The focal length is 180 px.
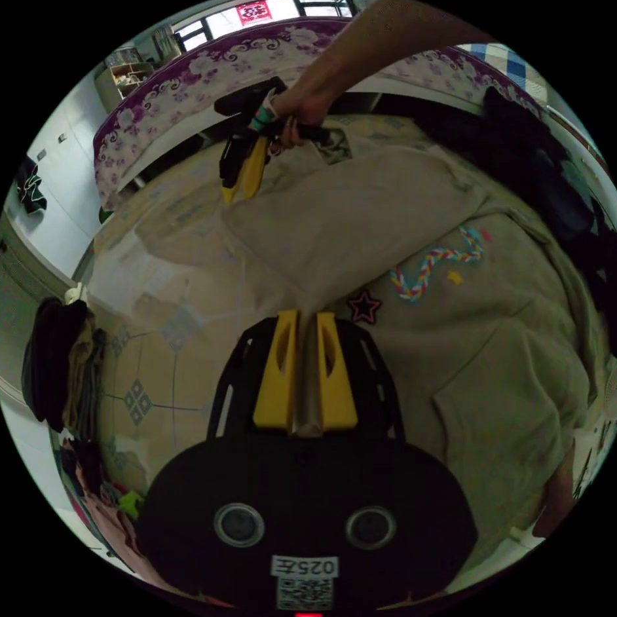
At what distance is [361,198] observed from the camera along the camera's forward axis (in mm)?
237

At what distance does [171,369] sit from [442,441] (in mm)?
319

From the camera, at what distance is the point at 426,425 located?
4.55 inches

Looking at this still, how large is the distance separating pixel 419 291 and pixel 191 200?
60.9 cm

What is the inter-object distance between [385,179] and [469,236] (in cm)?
16.4

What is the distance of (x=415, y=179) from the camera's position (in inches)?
9.70

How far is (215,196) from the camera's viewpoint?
39.9 centimetres

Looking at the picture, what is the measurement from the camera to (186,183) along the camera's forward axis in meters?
0.447

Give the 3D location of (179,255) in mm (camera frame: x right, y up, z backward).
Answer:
(-269, 110, -321)

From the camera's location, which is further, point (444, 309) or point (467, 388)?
point (444, 309)

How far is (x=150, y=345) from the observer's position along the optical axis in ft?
0.771

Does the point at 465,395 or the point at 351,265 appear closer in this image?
the point at 465,395

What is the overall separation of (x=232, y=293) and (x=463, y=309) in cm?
27.6

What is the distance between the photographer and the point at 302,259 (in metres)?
0.208

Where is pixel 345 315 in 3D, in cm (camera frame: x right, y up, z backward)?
(3.7, -0.7, -18.4)

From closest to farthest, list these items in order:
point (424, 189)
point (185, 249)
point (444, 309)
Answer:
point (444, 309)
point (424, 189)
point (185, 249)

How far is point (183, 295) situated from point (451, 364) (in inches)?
14.29

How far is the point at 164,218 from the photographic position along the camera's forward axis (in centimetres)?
42.9

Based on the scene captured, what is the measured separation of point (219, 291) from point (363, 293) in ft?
0.625

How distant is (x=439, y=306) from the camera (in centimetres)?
16.3

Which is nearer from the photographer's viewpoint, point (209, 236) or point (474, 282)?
point (474, 282)

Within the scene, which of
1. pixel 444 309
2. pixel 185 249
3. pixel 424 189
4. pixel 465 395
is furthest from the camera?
pixel 185 249

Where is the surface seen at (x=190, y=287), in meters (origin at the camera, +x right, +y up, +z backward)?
(-0.191, 0.034, -0.265)
